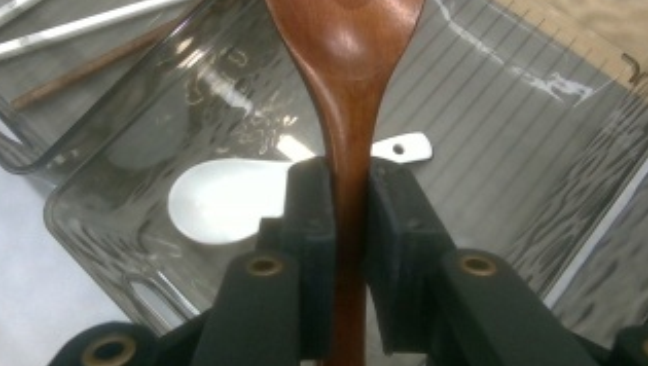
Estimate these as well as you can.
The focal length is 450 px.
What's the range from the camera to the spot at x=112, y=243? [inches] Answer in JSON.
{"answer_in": 7.6}
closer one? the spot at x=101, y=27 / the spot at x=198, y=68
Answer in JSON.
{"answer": "spot at x=198, y=68"}
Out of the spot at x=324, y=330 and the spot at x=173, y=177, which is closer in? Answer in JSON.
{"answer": "spot at x=324, y=330"}
